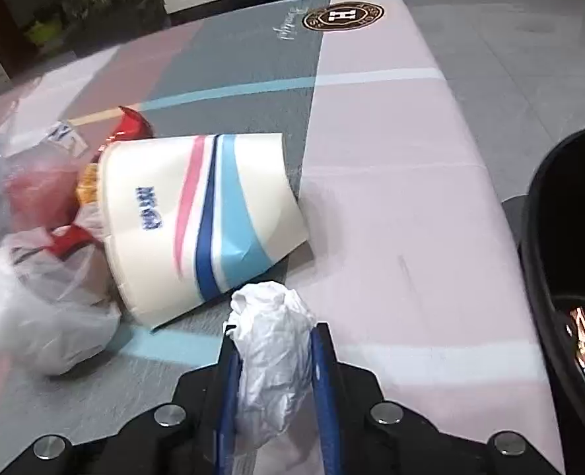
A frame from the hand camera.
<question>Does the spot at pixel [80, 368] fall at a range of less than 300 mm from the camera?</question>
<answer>yep</answer>
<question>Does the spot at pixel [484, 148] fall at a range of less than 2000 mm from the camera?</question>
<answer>yep</answer>
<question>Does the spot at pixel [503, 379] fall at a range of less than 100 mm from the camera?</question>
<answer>nope</answer>
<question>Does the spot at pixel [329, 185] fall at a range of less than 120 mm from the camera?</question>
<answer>nope</answer>
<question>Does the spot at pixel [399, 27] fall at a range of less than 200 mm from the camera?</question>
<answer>nope</answer>
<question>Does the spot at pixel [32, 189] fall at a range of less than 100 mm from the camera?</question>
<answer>nope</answer>
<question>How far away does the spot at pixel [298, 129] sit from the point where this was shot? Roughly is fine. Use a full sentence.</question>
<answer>The spot at pixel [298, 129] appears at a camera distance of 254 mm.</answer>
